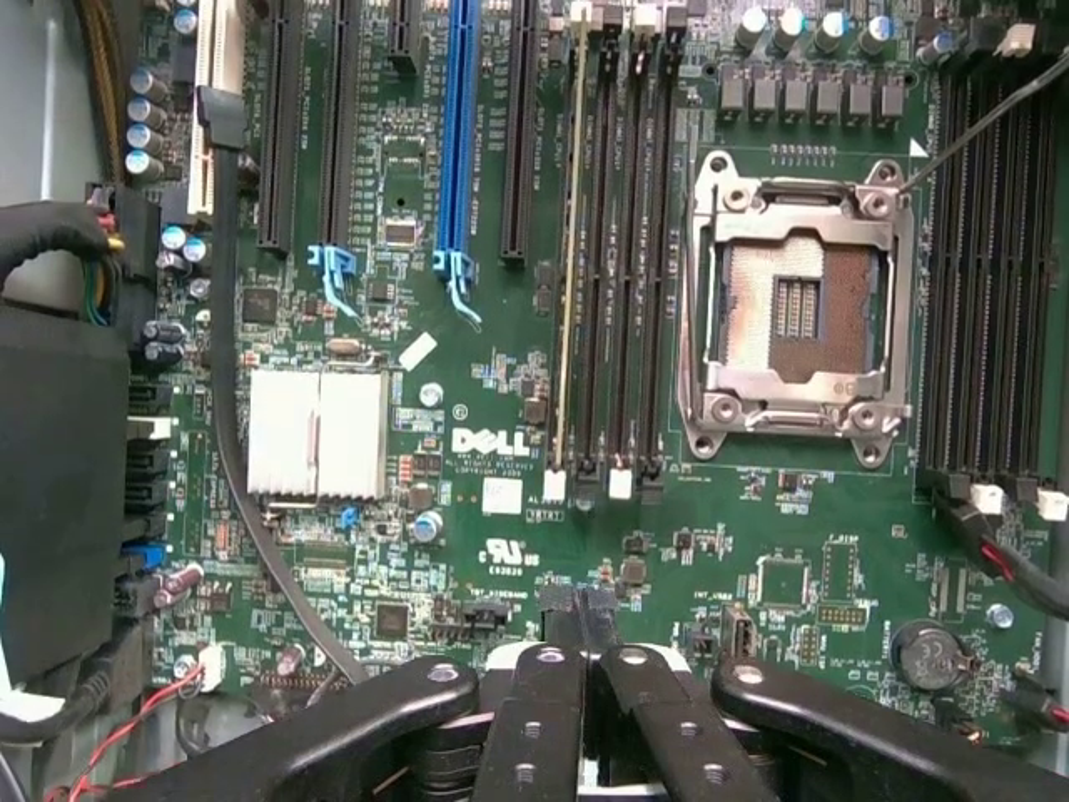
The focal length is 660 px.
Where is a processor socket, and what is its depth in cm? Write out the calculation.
Position in the image: (795, 291)
Edges: (791, 432), (803, 180)
Size in the image = √((803 - 791)² + (432 - 180)²) = 252 px
Physical size ≈ 8.3 cm
Depth = focal length × physical size / size in the image = 660 × 8.3 / 252 = 21.7 cm
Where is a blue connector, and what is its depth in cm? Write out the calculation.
Position in the image: (331, 259)
Edges: (333, 246), (333, 304)
Size in the image = 304 - 246 = 58 px
Physical size ≈ 1.9 cm
Depth = focal length × physical size / size in the image = 660 × 1.9 / 58 = 21.6 cm
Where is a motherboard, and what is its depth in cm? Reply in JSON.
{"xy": [610, 333], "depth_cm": 22.0}
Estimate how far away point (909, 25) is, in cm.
21.9
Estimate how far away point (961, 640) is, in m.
0.218
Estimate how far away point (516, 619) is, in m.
0.225
